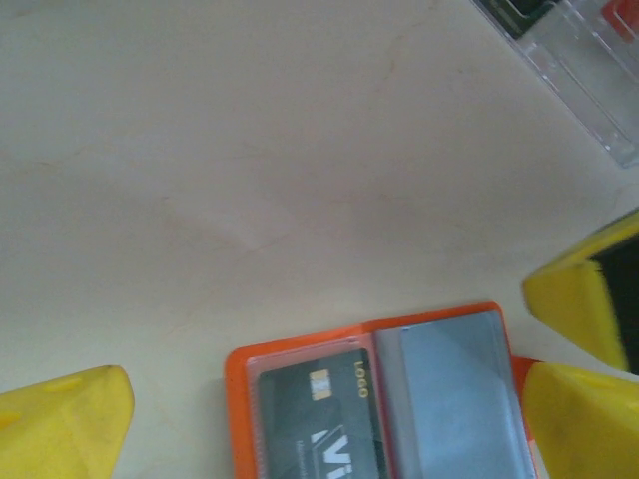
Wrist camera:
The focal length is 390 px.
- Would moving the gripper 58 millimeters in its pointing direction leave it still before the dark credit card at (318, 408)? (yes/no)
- no
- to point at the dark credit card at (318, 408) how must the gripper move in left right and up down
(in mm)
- 3 millimeters left; 58 millimeters down
